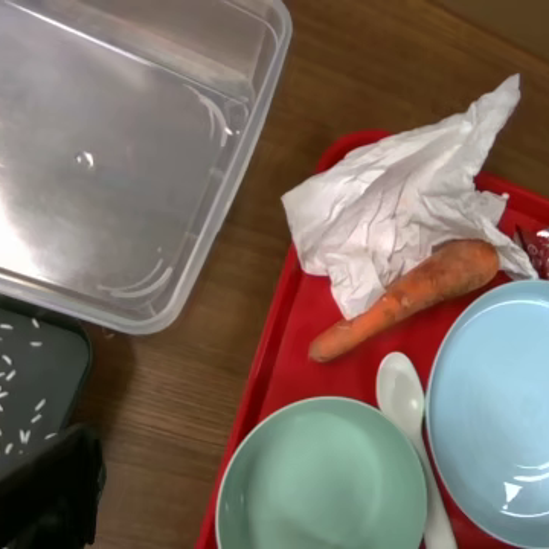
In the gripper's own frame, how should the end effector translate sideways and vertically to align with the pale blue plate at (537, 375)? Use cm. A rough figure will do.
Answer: right by 14 cm and down by 16 cm
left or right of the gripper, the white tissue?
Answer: right
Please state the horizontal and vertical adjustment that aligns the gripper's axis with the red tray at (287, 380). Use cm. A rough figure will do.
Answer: left by 4 cm and down by 13 cm
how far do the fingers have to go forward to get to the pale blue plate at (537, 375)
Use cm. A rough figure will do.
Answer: roughly 23 cm
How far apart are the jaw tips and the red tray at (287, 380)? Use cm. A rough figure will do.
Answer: roughly 23 cm
